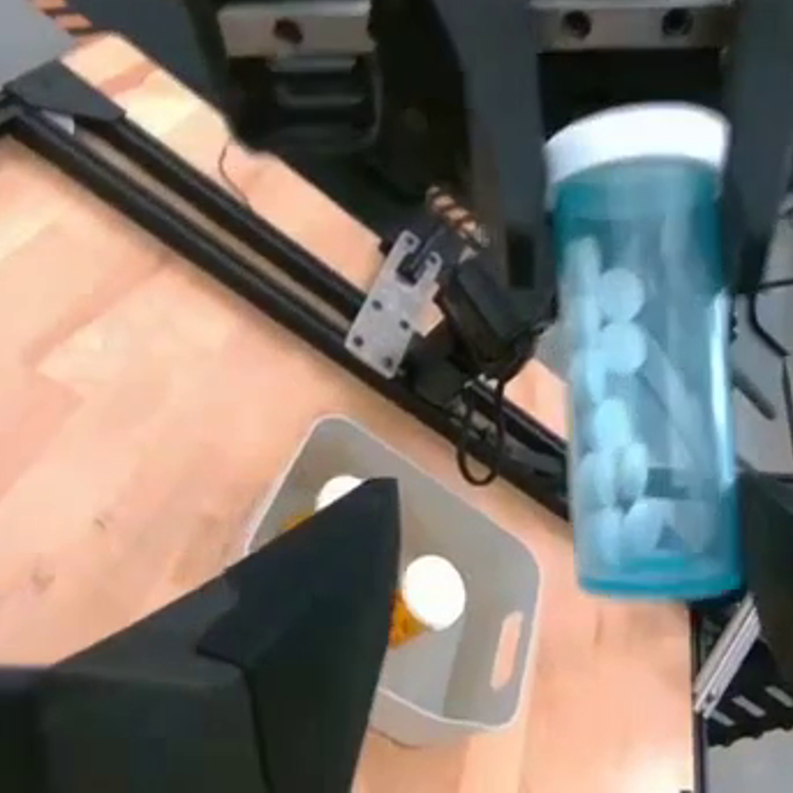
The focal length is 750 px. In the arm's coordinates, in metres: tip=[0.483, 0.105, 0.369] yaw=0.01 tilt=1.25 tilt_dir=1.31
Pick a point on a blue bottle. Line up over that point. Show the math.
Blue bottle: at (641, 357)
Where the gripper would land: (574, 514)
Offset right in the picture ≈ -0.007 m, ignoring height (the point only appears right of the landing spot because of the viewpoint)
Offset up in the picture ≈ 0.009 m
Picture right, in the arm's axes = (cos(yaw), sin(yaw)) = (cos(0.01), sin(0.01)) = (1.000, 0.010)
Picture up, in the arm's axes = (-sin(yaw), cos(yaw)) = (-0.010, 1.000)
Move = offset right * picture right + offset up * picture up = -0.007 * (1.000, 0.010) + 0.009 * (-0.010, 1.000) = (-0.007, 0.009) m
Target = tip + move = (0.483, 0.105) + (-0.007, 0.009) = (0.476, 0.114) m
Distance to move = sqrt((-0.007)^2 + 0.009^2) = 0.011 m
Lined up before moving (within 0.02 m)? 0.011 < 0.02, so yes
